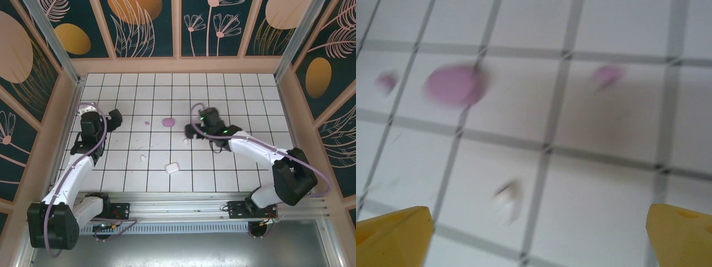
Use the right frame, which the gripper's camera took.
Along the approach direction, how far is the case at (456, 85) past the fingertips? A rough figure will do.
Along the tool axis, the case at (456, 85) sits beyond the tool tip by 16cm.

For this image, determine the depth of the purple earbud at (387, 80). A rough figure will do.
Along the camera's viewing axis, the purple earbud at (387, 80) is 29cm out.

To aim the TCP right at the case at (456, 85), is that up or down in the image?
In the gripper's camera frame, the direction toward the case at (456, 85) is up.

how far is the white earbud at (509, 197) in front of gripper along the direction its pointing
A rough figure will do.
In the gripper's forward direction, the gap from the tips to the white earbud at (509, 197) measures 9cm.

Sideways and up-down adjustment to point the claw at the purple earbud at (387, 80)? A rough figure will do.
The in-plane displacement between the gripper axis and the purple earbud at (387, 80) amounts to 20cm to the left and 1cm up.

